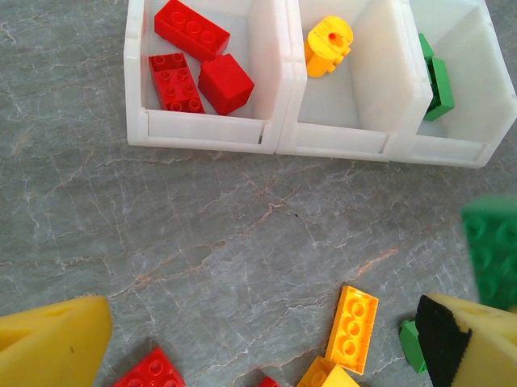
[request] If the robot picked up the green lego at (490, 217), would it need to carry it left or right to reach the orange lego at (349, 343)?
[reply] left
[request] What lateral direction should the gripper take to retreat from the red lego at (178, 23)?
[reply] right
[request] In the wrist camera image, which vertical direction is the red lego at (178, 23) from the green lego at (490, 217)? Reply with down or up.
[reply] up
